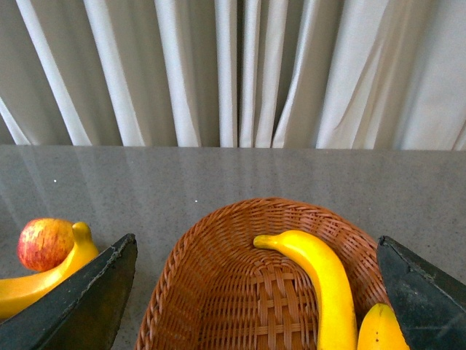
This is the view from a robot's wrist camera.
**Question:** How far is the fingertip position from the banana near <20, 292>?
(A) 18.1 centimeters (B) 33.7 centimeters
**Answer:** (B)

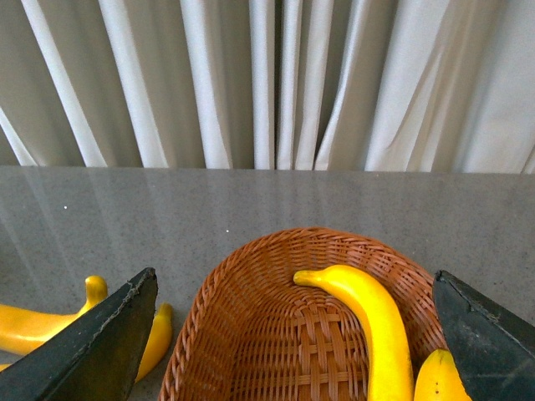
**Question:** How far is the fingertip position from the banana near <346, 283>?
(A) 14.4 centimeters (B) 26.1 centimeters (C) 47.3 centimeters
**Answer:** (B)

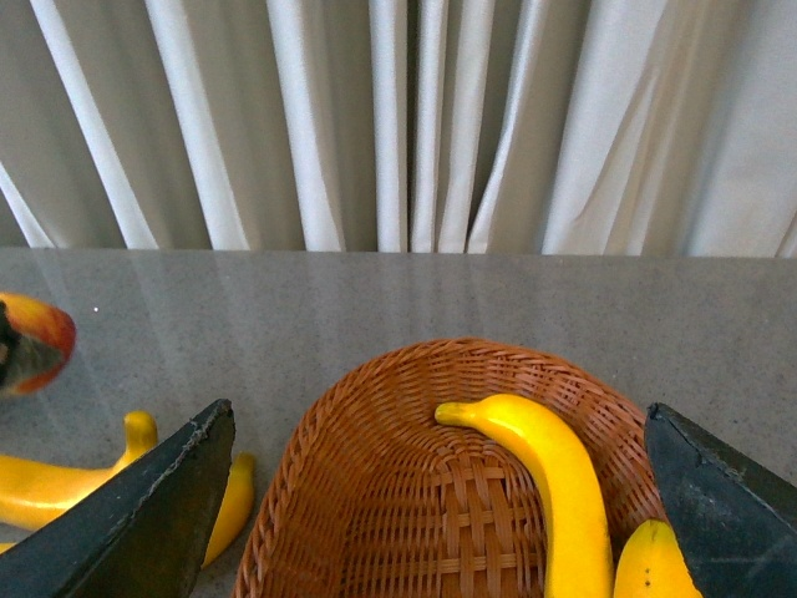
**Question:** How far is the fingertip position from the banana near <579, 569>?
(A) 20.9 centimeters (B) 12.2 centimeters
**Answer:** (A)

